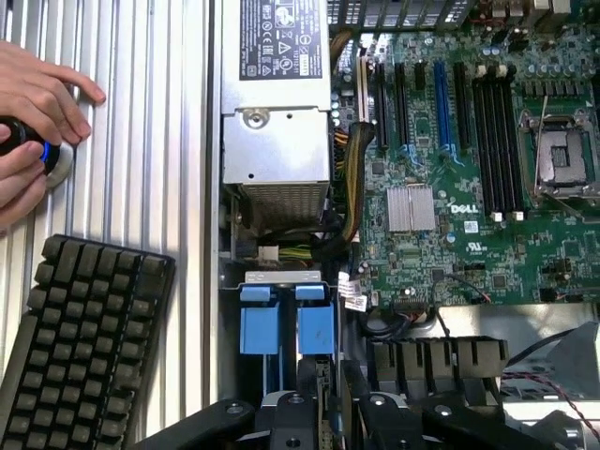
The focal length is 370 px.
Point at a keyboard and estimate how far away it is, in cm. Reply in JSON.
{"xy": [83, 348], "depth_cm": 32.9}
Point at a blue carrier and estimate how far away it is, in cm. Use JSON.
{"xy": [315, 330], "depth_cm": 20.9}
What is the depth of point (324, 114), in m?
0.218
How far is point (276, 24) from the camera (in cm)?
22.6
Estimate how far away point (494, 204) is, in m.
0.352
